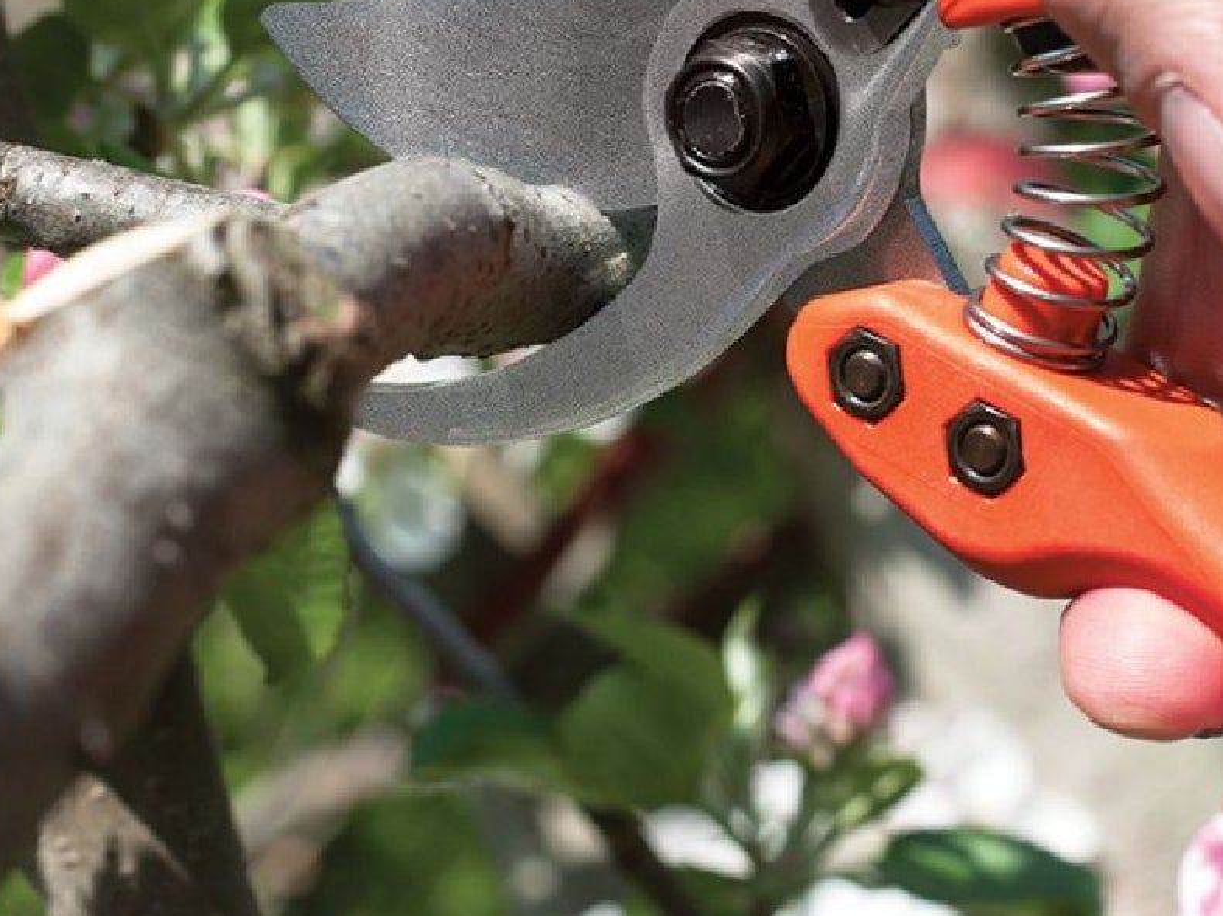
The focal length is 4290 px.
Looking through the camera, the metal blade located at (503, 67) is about 42.2 cm away.
